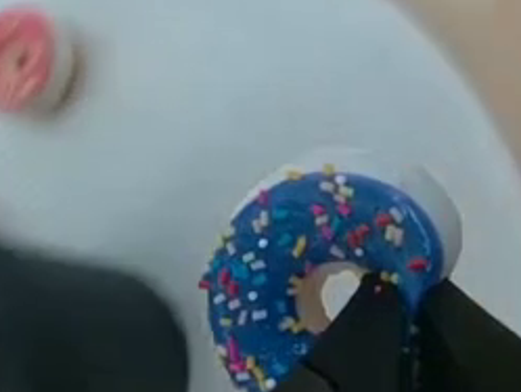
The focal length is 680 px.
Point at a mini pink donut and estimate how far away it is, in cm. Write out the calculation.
Position in the image: (15, 61)
Endpoints: (15, 113), (36, 8)
Size in pixels = sqrt((36 - 15)^2 + (113 - 8)^2) = 107 px
Real size ≈ 4.6 cm
Depth = focal length * real size / size in pixels = 680 * 4.6 / 107 = 29.2 cm
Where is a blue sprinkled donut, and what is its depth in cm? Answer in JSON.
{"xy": [308, 277], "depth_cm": 11.0}
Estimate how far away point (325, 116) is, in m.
0.255
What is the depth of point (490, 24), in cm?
23.9
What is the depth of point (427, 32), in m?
0.245
